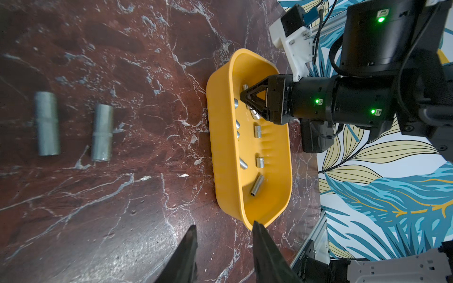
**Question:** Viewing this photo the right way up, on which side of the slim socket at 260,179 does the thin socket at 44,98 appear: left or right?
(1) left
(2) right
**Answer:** (1) left

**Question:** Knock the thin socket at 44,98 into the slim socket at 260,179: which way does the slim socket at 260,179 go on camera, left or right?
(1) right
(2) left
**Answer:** (1) right

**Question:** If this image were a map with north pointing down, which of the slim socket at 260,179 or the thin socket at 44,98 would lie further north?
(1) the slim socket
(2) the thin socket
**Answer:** (1) the slim socket

